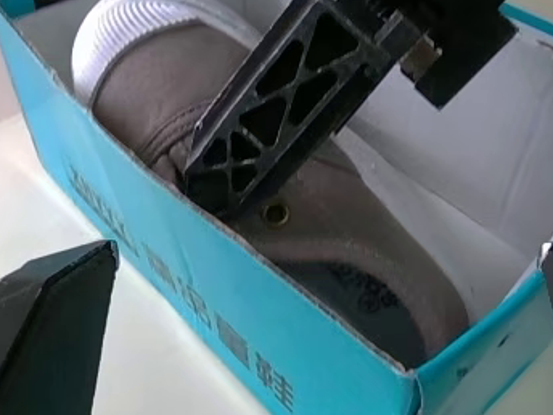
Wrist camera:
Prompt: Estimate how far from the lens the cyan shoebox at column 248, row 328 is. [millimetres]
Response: about 158 mm

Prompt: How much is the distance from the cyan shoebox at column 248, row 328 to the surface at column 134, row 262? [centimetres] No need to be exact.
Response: about 7 cm

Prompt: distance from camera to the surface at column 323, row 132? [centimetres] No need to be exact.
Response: about 15 cm

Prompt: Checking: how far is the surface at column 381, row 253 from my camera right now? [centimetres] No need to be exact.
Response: about 17 cm

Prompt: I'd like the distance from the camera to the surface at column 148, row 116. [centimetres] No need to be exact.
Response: about 18 cm

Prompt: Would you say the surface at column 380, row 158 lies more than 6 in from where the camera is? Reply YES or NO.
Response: YES

